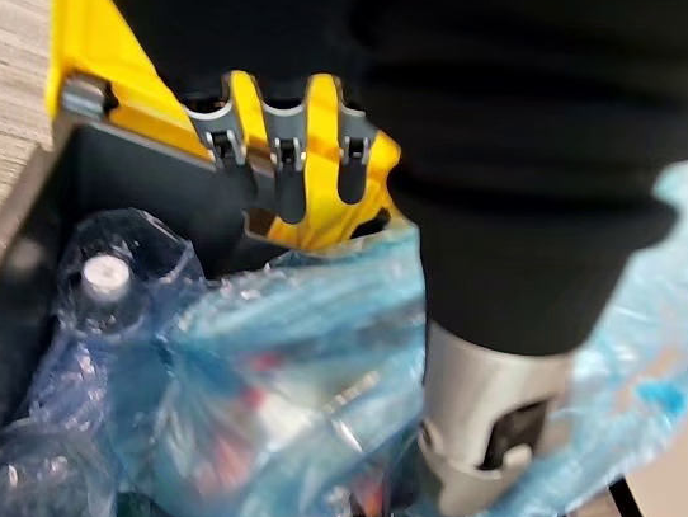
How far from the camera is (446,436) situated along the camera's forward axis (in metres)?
0.152

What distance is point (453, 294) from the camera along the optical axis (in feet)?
0.364

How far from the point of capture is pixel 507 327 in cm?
11.4

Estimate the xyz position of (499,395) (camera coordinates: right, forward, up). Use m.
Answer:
(0.054, 0.132, -0.048)

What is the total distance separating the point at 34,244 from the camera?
206 mm

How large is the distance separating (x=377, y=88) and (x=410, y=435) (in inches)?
7.13

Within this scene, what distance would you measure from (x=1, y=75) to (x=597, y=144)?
3.066 feet

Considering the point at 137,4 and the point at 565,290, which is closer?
the point at 137,4

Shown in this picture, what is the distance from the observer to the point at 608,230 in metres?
0.082

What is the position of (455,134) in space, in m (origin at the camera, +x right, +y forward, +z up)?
(0.018, 0.065, 0.020)

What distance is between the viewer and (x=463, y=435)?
0.482 ft

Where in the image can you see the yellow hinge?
[323,181]

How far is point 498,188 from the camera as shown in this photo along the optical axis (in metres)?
0.083

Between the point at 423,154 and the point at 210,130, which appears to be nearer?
the point at 423,154

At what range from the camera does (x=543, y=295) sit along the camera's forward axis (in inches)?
4.00

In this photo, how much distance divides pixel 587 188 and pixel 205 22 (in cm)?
7.5

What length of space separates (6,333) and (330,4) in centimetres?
23.7

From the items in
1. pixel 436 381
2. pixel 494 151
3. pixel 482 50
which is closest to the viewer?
pixel 482 50

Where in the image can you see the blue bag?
(282, 385)
